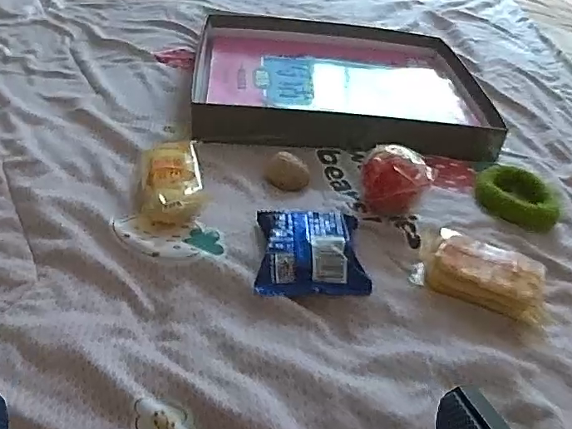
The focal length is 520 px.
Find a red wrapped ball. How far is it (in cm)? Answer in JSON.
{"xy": [393, 179], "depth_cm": 35.1}
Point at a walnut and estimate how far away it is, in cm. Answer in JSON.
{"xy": [289, 170], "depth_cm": 40.4}
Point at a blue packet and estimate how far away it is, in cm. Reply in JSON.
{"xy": [312, 254], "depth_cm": 31.5}
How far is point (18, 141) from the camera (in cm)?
42.0
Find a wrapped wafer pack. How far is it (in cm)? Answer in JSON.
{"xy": [489, 277], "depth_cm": 29.6}
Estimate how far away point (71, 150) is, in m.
0.428
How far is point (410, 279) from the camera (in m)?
0.327
